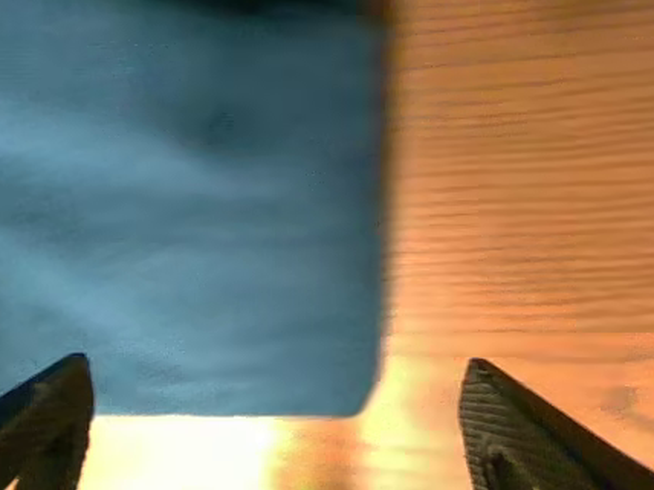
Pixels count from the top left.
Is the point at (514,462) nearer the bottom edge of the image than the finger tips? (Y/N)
Y.
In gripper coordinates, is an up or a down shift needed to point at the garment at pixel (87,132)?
Up.
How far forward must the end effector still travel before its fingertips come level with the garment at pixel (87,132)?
0.094 m.
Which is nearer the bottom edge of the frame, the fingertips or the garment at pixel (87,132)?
The fingertips.
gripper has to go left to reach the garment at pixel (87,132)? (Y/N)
Y.
